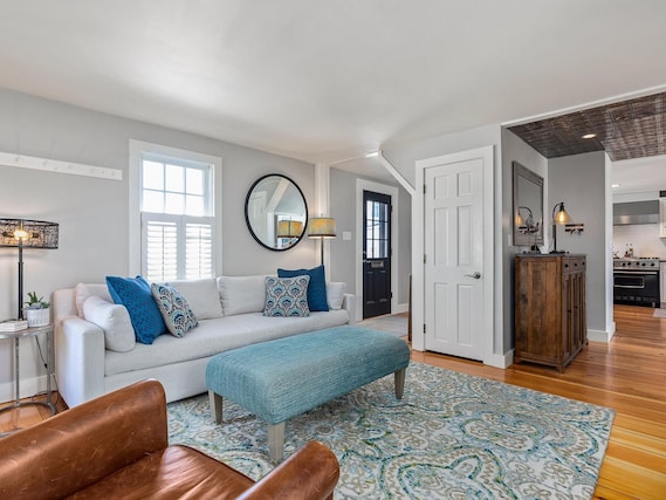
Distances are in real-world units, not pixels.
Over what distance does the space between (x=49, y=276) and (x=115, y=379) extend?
1185 mm

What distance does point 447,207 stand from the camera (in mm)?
3859

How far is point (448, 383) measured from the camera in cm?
302

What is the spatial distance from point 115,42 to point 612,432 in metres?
3.72

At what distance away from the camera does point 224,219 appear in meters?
4.08

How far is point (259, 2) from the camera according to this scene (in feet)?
5.99

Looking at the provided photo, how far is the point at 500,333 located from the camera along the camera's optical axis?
3.51 m

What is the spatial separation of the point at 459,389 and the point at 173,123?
11.2 ft

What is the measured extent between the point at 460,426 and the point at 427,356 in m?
1.59

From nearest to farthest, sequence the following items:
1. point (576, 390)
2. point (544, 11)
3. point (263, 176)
point (544, 11)
point (576, 390)
point (263, 176)

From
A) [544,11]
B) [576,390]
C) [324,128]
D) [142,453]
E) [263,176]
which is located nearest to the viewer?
[142,453]

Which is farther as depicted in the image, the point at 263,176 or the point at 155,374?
the point at 263,176

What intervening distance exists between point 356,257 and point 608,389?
3385 mm

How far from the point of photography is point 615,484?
1.76 meters

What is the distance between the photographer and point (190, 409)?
2.57 m

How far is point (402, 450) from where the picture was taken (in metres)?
2.01

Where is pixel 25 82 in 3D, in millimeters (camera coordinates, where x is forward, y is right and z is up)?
(2659, -2217, 1205)

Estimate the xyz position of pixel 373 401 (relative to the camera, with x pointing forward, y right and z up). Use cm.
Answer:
(265, 29, -107)

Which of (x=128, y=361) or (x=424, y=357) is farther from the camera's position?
(x=424, y=357)

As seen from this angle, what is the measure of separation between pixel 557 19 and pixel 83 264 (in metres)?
3.72

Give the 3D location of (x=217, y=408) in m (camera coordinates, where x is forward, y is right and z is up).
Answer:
(2.30, -0.72, -0.98)

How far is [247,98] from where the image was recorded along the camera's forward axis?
2.98m
